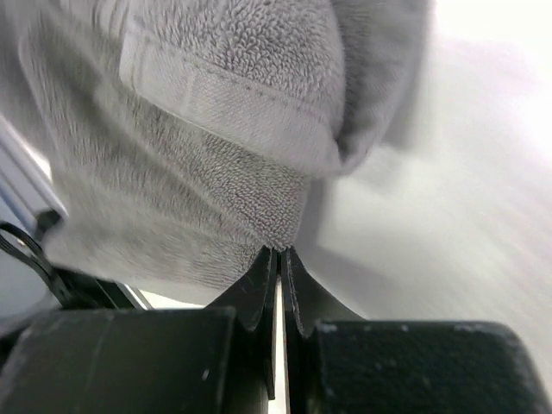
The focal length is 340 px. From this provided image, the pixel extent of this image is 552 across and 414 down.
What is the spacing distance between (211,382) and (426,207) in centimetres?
11.5

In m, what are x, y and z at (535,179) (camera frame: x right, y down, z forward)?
(0.081, -0.010, 0.108)

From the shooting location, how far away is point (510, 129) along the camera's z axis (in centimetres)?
10.7

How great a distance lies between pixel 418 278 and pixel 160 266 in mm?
122

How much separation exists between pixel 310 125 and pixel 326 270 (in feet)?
0.239

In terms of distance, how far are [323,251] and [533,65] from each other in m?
0.100

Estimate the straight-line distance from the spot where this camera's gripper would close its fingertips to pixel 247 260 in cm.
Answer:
1.5

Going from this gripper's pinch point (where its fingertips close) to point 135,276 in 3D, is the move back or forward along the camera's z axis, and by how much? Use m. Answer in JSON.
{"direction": "forward", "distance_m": 0.036}

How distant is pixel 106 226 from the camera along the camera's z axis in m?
0.183

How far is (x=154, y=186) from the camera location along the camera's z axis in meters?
0.156

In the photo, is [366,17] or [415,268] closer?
[366,17]

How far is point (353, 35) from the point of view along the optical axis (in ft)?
0.384

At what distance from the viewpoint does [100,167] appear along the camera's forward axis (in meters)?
0.164

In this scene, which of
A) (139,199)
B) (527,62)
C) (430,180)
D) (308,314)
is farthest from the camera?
(139,199)

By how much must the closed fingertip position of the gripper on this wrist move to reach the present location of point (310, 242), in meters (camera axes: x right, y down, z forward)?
(0.014, -0.004, 0.008)

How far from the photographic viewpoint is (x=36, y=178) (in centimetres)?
27.2

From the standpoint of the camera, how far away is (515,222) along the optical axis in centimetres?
11.4

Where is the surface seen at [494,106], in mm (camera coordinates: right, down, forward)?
(68, -34, 107)

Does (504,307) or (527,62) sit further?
(504,307)

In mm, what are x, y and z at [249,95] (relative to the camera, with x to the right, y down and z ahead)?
(-11, -38, 111)

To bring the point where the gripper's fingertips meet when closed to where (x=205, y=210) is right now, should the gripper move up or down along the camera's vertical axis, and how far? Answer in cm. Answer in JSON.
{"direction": "up", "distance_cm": 1.9}

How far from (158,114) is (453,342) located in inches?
5.56

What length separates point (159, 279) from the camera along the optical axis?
0.578 feet

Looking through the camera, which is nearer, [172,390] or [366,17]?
[172,390]

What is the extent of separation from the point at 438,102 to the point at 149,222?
5.33 inches

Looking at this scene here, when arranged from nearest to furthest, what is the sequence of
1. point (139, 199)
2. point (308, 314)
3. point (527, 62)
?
point (308, 314) → point (527, 62) → point (139, 199)

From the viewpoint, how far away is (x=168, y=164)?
147 millimetres
